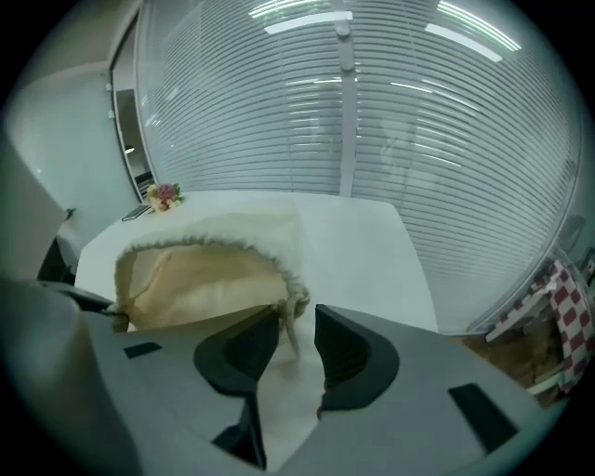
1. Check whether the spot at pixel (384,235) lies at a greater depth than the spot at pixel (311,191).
No.
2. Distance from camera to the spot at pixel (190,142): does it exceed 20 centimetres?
Yes.
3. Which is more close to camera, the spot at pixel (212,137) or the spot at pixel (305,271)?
The spot at pixel (305,271).
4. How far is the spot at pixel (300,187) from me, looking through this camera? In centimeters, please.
43.2 centimetres.
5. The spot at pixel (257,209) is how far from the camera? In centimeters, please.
33.0 centimetres.
